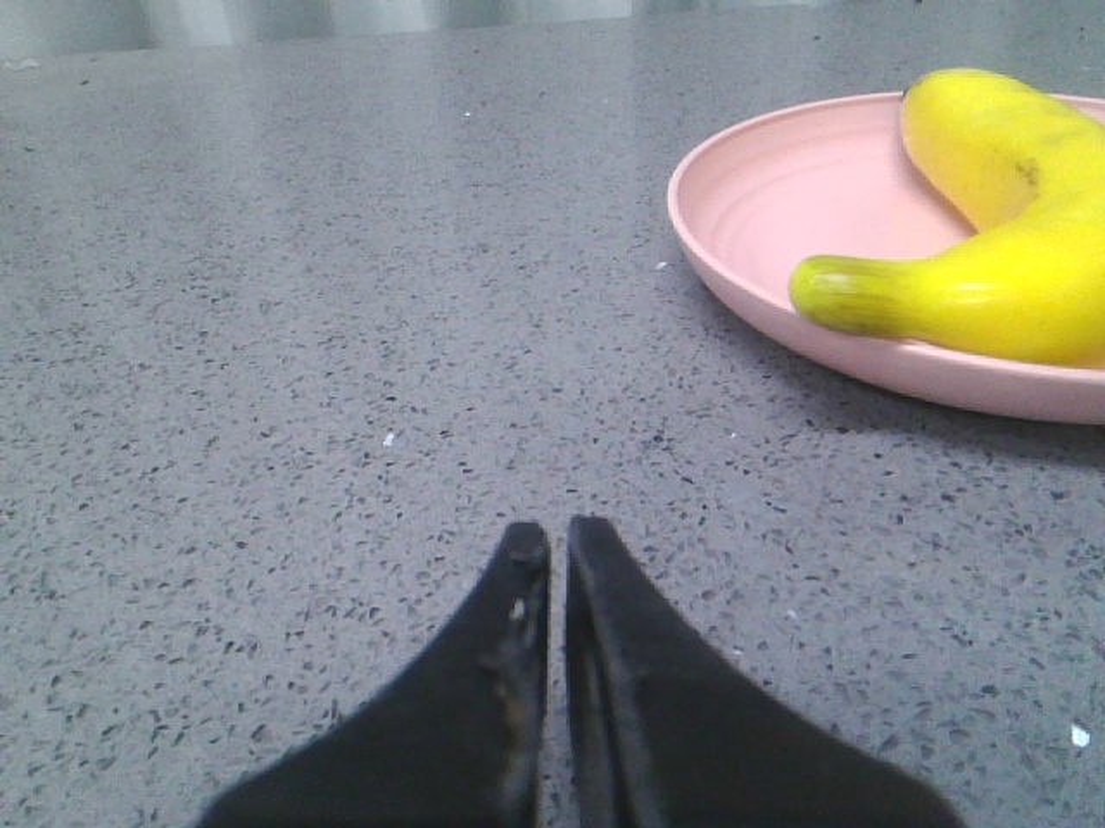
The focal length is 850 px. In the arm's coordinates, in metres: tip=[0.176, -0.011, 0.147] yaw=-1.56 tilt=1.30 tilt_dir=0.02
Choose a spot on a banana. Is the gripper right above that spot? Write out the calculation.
Banana: pixel (1003, 259)
Where the gripper would land: (549, 780)
Offset right in the picture ≈ 0.100 m
Offset up in the picture ≈ 0.094 m
Picture right, in the arm's axes = (cos(yaw), sin(yaw)) = (cos(-1.56), sin(-1.56)) = (0.011, -1.000)
Picture up, in the arm's axes = (-sin(yaw), cos(yaw)) = (1.000, 0.011)
Move = offset right × picture right + offset up × picture up = 0.100 × (0.011, -1.000) + 0.094 × (1.000, 0.011) = (0.095, -0.099) m
Target = tip + move = (0.176, -0.011) + (0.095, -0.099) = (0.271, -0.110) m
Length of the move = √(0.095² + (-0.099)²) = 0.137 m
Lined up (within 0.02 m)? 0.137 ≥ 0.02, so no
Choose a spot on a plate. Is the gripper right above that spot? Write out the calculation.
Plate: pixel (779, 200)
Where the gripper would land: (549, 780)
Offset right in the picture ≈ 0.084 m
Offset up in the picture ≈ 0.218 m
Picture right, in the arm's axes = (cos(yaw), sin(yaw)) = (cos(-1.56), sin(-1.56)) = (0.011, -1.000)
Picture up, in the arm's axes = (-sin(yaw), cos(yaw)) = (1.000, 0.011)
Move = offset right × picture right + offset up × picture up = 0.084 × (0.011, -1.000) + 0.218 × (1.000, 0.011) = (0.219, -0.082) m
Target = tip + move = (0.176, -0.011) + (0.219, -0.082) = (0.395, -0.093) m
Length of the move = √(0.219² + (-0.082)²) = 0.234 m
Lined up (within 0.02 m)? 0.234 ≥ 0.02, so no
